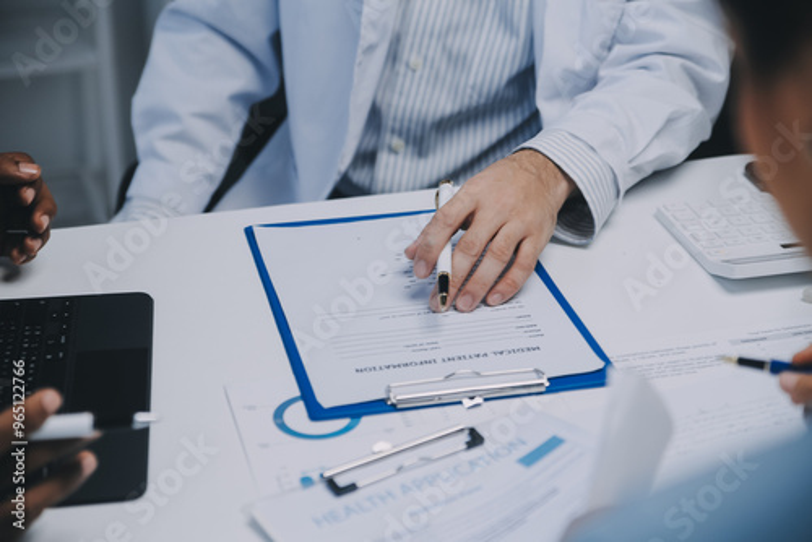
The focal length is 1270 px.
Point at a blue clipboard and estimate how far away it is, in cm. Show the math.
Position in the image: (382, 404)
Opposite edges: (272, 310), (609, 362)
Apparent span = sqrt((609 - 272)**2 + (362 - 310)**2) = 341 px
Physical span ~ 26.1 cm
Distance from the camera = focal length * physical span / apparent span = 1270 * 26.1 / 341 = 97.2 cm
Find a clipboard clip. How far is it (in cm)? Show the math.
Position in the image: (466, 388)
Opposite edges: (387, 396), (548, 380)
Apparent span = sqrt((548 - 387)**2 + (396 - 380)**2) = 162 px
Physical span ~ 12.1 cm
Distance from the camera = focal length * physical span / apparent span = 1270 * 12.1 / 162 = 94.9 cm
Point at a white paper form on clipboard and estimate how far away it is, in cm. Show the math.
Position in the image: (397, 328)
Opposite edges: (263, 283), (604, 377)
Apparent span = sqrt((604 - 263)**2 + (377 - 283)**2) = 354 px
Physical span ~ 28.4 cm
Distance from the camera = focal length * physical span / apparent span = 1270 * 28.4 / 354 = 101.9 cm
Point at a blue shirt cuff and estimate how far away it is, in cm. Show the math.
Position in the image: (587, 182)
Opposite edges: (561, 130), (593, 237)
Apparent span = sqrt((593 - 561)**2 + (237 - 130)**2) = 112 px
Physical span ~ 10.2 cm
Distance from the camera = focal length * physical span / apparent span = 1270 * 10.2 / 112 = 115.7 cm
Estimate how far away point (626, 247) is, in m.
1.140
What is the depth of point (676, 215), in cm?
116.9
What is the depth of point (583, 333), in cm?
102.3
